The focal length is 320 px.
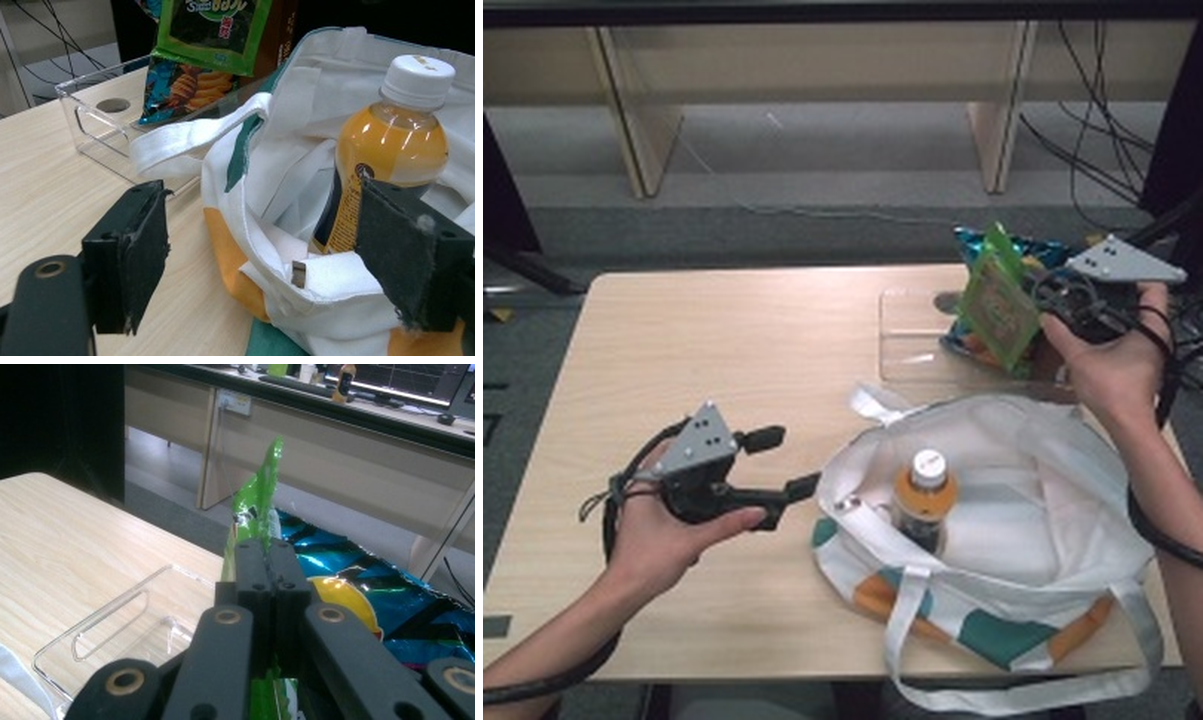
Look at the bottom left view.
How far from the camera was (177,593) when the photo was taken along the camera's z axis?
16.23 inches

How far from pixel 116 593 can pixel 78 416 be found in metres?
1.249

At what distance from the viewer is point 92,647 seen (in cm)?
32.6

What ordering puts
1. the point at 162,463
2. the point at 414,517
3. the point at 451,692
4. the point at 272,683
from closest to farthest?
the point at 451,692
the point at 272,683
the point at 414,517
the point at 162,463

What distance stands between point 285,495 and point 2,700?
2.094 metres

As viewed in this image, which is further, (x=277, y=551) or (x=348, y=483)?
(x=348, y=483)

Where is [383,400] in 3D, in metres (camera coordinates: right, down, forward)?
(0.676, -0.656, 1.500)

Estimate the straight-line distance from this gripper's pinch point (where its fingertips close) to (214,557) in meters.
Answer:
0.377

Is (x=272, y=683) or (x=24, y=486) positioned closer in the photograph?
(x=272, y=683)

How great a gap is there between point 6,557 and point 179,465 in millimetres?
2015

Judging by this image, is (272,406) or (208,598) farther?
(272,406)

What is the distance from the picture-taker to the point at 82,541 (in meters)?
0.465

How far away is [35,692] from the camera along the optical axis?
0.753 ft

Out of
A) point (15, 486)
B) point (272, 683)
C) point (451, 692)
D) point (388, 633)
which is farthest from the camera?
point (15, 486)

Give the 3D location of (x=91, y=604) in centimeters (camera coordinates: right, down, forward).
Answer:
(-17.0, 7.3, 37.1)

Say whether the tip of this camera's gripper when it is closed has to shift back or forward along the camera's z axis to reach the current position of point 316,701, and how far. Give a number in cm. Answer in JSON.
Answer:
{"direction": "back", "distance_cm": 4.3}

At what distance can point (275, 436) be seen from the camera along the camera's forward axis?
1.471m

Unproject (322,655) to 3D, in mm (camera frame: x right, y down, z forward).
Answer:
(16, 22, 62)

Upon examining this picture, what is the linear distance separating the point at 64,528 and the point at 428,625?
19.13 inches

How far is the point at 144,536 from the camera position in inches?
19.72

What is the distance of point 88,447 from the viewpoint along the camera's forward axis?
142.1cm

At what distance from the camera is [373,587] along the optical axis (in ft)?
0.571

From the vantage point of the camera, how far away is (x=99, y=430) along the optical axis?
4.428 ft

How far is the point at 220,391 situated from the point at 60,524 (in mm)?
1216

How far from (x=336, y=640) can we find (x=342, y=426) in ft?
4.639

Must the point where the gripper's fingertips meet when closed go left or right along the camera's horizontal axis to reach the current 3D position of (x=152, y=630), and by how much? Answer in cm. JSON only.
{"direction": "left", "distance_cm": 10.1}

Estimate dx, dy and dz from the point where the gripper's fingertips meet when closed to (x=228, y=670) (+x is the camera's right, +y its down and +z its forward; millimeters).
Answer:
(-8, 15, -57)
